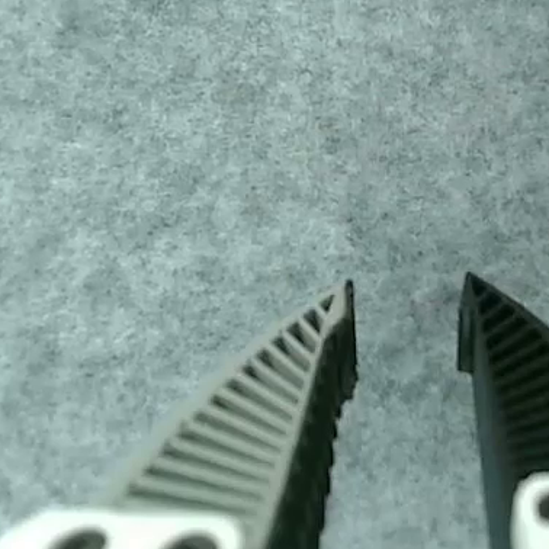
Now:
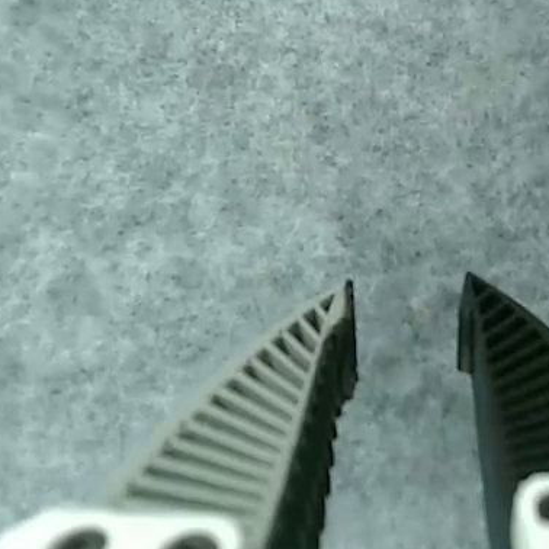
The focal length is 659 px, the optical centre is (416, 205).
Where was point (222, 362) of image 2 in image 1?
[239, 351]
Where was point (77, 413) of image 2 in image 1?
[108, 395]
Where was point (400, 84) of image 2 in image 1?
[404, 102]
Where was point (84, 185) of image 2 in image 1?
[119, 190]
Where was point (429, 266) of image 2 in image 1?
[430, 263]
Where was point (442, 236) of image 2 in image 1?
[442, 237]
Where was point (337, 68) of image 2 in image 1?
[348, 87]
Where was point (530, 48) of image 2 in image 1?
[522, 70]
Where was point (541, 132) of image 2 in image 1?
[531, 145]
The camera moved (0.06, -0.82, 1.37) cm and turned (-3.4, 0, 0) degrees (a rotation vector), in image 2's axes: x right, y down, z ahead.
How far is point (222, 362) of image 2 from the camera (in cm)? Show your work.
In image 1: (239, 351)
Lens distortion: small
Corrected for the turn = (239, 351) rotated by (3.4, 0, 0) degrees = (241, 310)
Disparity in y = 310 - 362 = -52 px
Pixels from centre = 310 - 205 = 105 px
Depth = (focal length * move down - pixels from centre * move ahead) / disparity = (659 * (-0.82) - 105 * 1.37) / (-52) = (-540.38 - 143.85) / (-52) = -684.23 / (-52) = 13.2 cm
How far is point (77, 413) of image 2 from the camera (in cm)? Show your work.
In image 1: (108, 395)
Lens distortion: small
Corrected for the turn = (108, 395) rotated by (3.4, 0, 0) degrees = (113, 353)
Disparity in y = 353 - 413 = -60 px
Pixels from centre = 353 - 205 = 148 px
Depth = (focal length * move down - pixels from centre * move ahead) / disparity = (659 * (-0.82) - 148 * 1.37) / (-60) = (-540.38 - 202.76) / (-60) = -743.14 / (-60) = 12.4 cm
